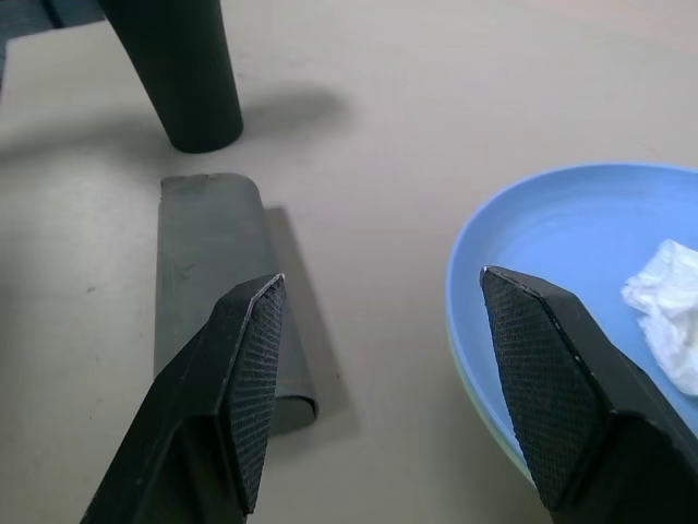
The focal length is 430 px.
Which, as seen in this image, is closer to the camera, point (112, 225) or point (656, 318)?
point (656, 318)

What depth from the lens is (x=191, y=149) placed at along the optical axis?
0.336 meters

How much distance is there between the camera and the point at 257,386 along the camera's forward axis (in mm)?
76

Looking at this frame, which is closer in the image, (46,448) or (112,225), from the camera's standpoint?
(46,448)

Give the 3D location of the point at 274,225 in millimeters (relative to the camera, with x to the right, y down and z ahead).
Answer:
(-44, -23, 271)

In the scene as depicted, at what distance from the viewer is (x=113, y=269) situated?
25.7 centimetres

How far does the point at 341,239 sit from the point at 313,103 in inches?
6.89

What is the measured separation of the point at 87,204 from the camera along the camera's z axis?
30.4cm

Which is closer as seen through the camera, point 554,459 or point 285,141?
point 554,459

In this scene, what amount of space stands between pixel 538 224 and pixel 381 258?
0.082 metres

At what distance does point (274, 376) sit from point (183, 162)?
0.937ft

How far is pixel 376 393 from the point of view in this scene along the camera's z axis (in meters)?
0.183

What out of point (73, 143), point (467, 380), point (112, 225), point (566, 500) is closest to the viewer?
point (566, 500)

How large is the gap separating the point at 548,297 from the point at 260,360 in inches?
2.06

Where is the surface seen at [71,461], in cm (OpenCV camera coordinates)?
(-11.4, 8.3, 18.0)

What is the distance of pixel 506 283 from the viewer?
0.294 ft

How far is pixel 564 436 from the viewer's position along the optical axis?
67mm

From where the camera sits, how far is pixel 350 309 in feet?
0.716

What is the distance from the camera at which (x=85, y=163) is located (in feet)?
1.117

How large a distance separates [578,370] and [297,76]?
0.405m

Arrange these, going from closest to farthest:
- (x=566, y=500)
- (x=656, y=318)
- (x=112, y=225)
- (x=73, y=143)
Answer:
1. (x=566, y=500)
2. (x=656, y=318)
3. (x=112, y=225)
4. (x=73, y=143)

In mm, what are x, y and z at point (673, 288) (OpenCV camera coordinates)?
(130, 10, 169)

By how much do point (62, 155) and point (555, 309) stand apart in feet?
1.299
